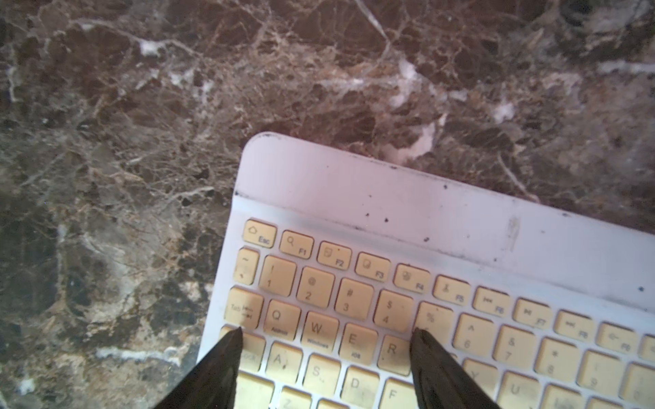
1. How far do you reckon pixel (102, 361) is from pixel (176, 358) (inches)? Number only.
1.5
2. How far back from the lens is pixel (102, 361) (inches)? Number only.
4.3
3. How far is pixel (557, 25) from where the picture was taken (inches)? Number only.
3.8
